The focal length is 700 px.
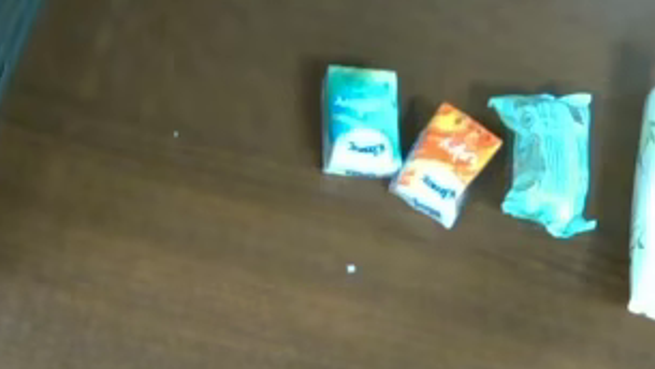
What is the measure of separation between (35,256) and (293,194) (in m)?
0.171

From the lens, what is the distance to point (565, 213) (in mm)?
476

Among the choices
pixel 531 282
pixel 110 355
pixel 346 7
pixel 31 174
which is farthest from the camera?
pixel 346 7

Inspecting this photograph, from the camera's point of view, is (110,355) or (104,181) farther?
(104,181)

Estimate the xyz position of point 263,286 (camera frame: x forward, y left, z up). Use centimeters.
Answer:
(46.0, 4.2, -6.8)

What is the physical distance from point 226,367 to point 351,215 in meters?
0.136

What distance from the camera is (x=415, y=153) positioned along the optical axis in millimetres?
491

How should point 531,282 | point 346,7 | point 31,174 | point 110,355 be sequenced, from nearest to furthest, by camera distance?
point 110,355 → point 31,174 → point 531,282 → point 346,7

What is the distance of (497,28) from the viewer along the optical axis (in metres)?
0.576

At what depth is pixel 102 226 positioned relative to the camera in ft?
1.491

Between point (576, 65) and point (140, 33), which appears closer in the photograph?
point (140, 33)

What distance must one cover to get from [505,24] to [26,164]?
37.9 centimetres

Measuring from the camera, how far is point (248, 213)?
0.477 meters

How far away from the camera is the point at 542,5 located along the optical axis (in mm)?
595

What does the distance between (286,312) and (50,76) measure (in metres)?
0.226

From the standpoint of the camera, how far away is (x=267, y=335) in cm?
44.9

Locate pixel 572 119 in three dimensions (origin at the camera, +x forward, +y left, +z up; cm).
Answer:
(51.0, -17.8, 4.7)

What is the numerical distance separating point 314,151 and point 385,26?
0.123 m

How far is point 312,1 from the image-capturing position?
1.805ft

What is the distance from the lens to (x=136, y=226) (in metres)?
0.459

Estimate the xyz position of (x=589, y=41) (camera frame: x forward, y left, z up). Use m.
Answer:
(0.592, -0.220, 0.119)

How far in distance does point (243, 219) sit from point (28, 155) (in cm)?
14.4

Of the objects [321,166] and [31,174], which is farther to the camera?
[321,166]
